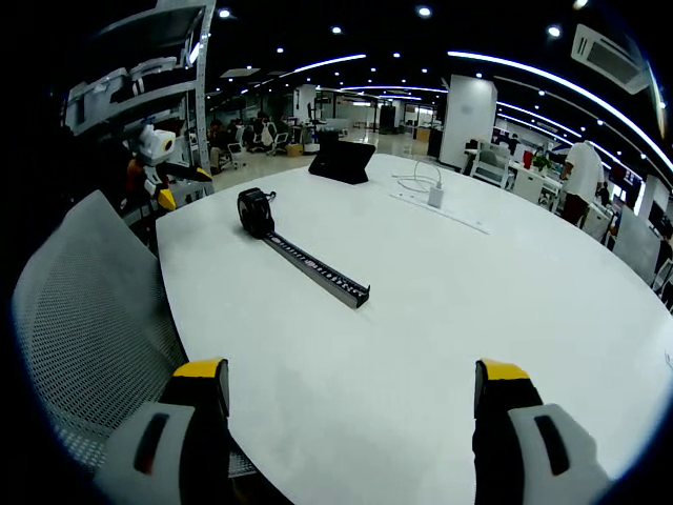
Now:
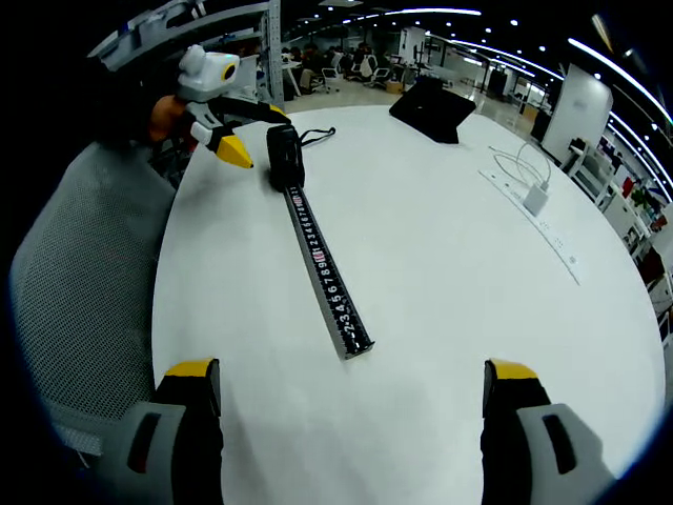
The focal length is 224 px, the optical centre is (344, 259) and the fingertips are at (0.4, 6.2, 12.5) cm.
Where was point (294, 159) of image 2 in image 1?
[266, 212]
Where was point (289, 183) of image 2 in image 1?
[265, 231]
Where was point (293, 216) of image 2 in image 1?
[278, 250]
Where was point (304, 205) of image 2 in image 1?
[283, 241]
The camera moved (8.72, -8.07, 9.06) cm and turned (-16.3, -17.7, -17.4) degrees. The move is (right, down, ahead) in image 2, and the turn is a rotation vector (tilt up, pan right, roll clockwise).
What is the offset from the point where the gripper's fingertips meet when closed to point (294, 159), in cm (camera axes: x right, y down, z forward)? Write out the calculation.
Match in image 1: (266, 212)
Lens distortion: small
Corrected for the turn = (266, 212) rotated by (16.3, 17.7, 17.4) degrees = (362, 131)
Parallax in x = 362 - 294 = 68 px
Pixels from centre = 362 - 344 = 18 px
Depth = (focal length * move right - pixels from centre * move ahead) / parallax = (224 * 8.72 - 18 * 9.06) / 68 = (1953.28 - 163.08) / 68 = 1790.2 / 68 = 26.3 cm
Right of the camera ~ -6.4 cm
Down from the camera ~ -12.8 cm
From the fingertips = (right, down, depth) - fingertips = (-6.4, -12.8, 26.3) - (0.4, 6.2, 12.5) = (-6.8, -19.0, 13.8) cm
If I closed now, would that point be between the fingertips? no
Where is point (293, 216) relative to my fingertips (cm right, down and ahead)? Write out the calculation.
Match in image 1: (278, 250)
Lens distortion: small
Corrected for the turn = (278, 250) rotated by (16.3, 17.7, 17.4) degrees = (362, 176)
Parallax in x = 362 - 293 = 69 px
Pixels from centre = 362 - 344 = 18 px
Depth = (focal length * move right - pixels from centre * move ahead) / parallax = (224 * 8.72 - 18 * 9.06) / 69 = (1953.28 - 163.08) / 69 = 1790.2 / 69 = 25.9 cm
Right of the camera ~ -6.1 cm
Down from the camera ~ -5.1 cm
From the fingertips = (right, down, depth) - fingertips = (-6.1, -5.1, 25.9) - (0.4, 6.2, 12.5) = (-6.5, -11.3, 13.4) cm
If I closed now, would that point be between the fingertips? no
